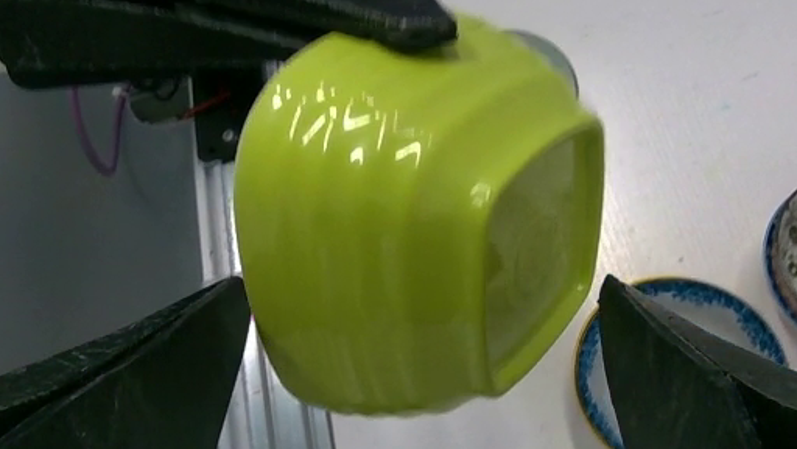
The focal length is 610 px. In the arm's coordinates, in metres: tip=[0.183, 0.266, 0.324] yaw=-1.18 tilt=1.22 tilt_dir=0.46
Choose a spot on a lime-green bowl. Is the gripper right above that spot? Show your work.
Lime-green bowl: at (421, 190)
Going straight down, the gripper lands at: (419, 294)
Offset right in the picture ≈ 0.009 m
Offset up in the picture ≈ 0.011 m
Picture right, in the arm's axes = (cos(yaw), sin(yaw)) = (cos(-1.18), sin(-1.18)) = (0.381, -0.925)
Picture up, in the arm's axes = (-sin(yaw), cos(yaw)) = (0.925, 0.381)
Move = offset right × picture right + offset up × picture up = 0.009 × (0.381, -0.925) + 0.011 × (0.925, 0.381) = (0.014, -0.004) m
Goal = tip + move = (0.183, 0.266) + (0.014, -0.004) = (0.197, 0.262) m
Distance to move = √(0.014² + (-0.004)²) = 0.015 m
Lined up (within 0.02 m)? 0.015 < 0.02, so yes
